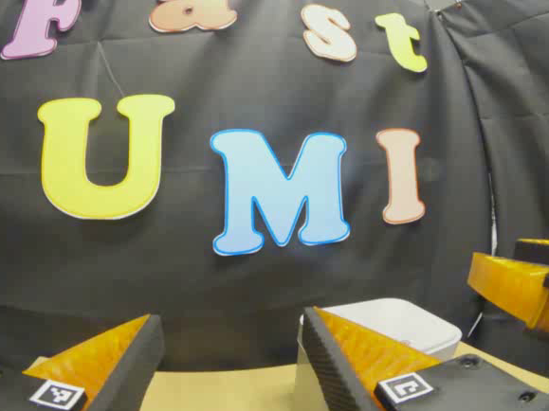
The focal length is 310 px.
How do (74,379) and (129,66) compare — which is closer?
(74,379)

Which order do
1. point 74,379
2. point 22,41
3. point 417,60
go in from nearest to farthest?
point 74,379 < point 22,41 < point 417,60

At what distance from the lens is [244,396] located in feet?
1.84

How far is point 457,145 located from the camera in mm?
694

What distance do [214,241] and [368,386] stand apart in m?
0.56

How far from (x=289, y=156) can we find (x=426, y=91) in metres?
0.44

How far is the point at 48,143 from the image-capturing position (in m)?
0.52

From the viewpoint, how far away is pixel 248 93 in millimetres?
593

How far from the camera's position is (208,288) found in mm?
630

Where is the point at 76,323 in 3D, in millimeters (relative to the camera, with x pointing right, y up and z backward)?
(-458, -342, -571)

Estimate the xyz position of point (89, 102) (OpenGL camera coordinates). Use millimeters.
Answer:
(-389, 247, -526)

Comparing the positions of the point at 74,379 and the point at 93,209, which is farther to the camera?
the point at 93,209

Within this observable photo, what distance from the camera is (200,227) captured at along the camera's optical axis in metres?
0.61

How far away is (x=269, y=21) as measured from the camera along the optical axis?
0.58 m

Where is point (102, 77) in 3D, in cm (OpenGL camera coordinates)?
(-36.3, 31.4, -52.5)

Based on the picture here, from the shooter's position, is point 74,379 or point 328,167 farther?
point 328,167

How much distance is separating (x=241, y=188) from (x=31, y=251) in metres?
0.52

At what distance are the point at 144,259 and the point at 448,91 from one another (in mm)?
901

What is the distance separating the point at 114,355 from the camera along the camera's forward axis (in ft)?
0.30

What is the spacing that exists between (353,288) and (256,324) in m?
0.24

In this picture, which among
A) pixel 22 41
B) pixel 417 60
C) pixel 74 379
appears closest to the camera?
pixel 74 379

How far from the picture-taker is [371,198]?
67.0 cm

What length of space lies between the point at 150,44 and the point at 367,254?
2.401 feet
